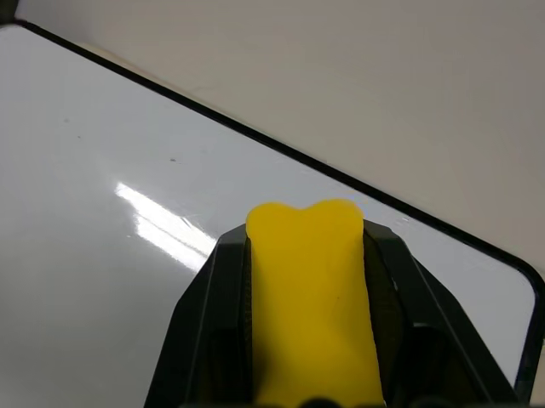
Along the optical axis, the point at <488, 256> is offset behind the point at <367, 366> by 0.05 m.
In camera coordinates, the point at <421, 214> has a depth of 0.13 m.
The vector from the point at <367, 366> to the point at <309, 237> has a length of 0.03 m.
